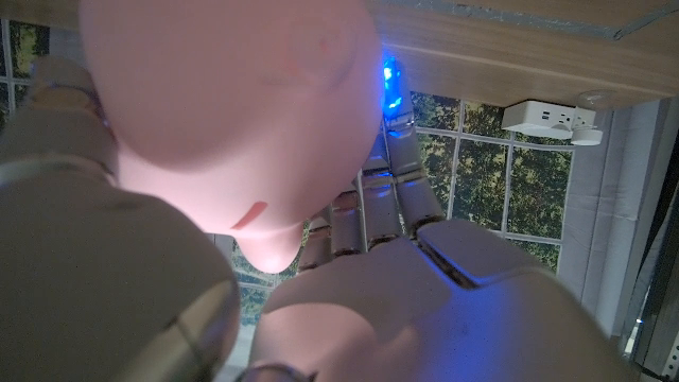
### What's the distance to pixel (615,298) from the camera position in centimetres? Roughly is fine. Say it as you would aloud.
Fifty-four centimetres

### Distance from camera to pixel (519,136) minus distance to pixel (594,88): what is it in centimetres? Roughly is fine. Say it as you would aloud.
Seventeen centimetres

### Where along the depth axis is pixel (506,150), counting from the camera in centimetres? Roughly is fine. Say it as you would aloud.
Fifty-seven centimetres

